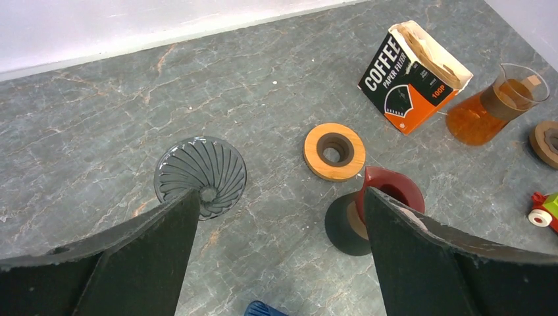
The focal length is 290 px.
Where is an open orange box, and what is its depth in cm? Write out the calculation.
Pixel: (412, 76)
Edges: (378, 49), (441, 107)
Apparent size = √((441 - 378)² + (107 - 49)²) = 86 px
Physical size ≈ 13.6 cm
Distance = focal length · physical size / apparent size = 290 · 13.6 / 86 = 45.9 cm
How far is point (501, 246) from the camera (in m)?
0.078
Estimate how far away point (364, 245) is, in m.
0.366
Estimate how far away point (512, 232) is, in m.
0.461
